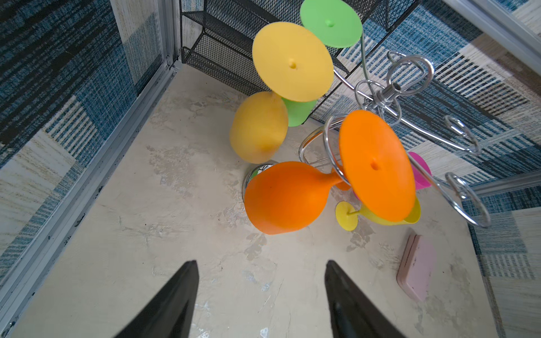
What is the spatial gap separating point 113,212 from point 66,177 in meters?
0.112

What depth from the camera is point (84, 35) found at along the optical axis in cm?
28.9

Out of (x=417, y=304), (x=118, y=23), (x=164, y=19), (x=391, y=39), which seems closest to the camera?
(x=118, y=23)

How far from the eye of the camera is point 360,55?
0.459 meters

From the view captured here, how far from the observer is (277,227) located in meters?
0.208

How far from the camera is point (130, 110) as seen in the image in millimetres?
477

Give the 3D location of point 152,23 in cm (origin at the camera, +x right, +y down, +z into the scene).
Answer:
(-25.9, -31.3, 44.9)

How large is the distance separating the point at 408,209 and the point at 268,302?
14.05 inches

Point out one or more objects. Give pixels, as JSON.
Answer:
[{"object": "yellow glass", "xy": [381, 221]}]

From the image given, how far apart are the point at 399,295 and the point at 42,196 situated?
0.803 meters

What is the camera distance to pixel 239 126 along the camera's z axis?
245 millimetres

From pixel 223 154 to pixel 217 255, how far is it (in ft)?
0.708

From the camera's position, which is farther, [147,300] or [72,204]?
[72,204]

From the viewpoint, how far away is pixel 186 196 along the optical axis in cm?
40.6

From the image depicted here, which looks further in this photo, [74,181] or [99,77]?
[74,181]

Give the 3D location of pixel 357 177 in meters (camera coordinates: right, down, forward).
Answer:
(0.062, 0.008, 0.122)

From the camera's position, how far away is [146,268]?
33.9 centimetres

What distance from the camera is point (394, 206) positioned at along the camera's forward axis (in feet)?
0.410
